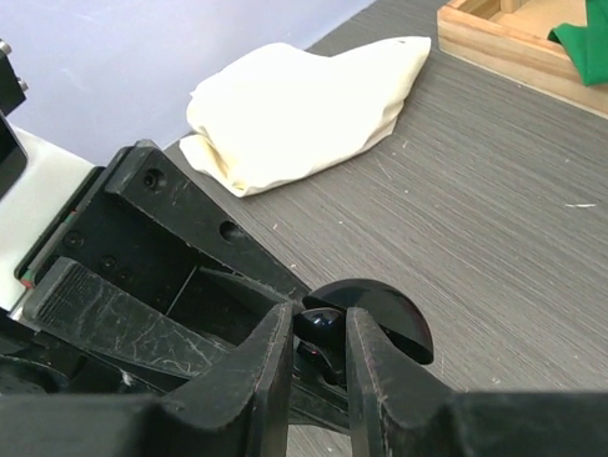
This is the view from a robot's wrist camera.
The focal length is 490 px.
the point at x=604, y=242 camera depth:
40.1 cm
the point at x=604, y=242 / the point at x=320, y=451 distance:
29.1 cm
d(the point at x=465, y=251, the point at x=86, y=204):
34.4 cm
distance from camera to the point at x=522, y=38:
50.9 cm
the point at x=99, y=1 depth:
57.5 cm
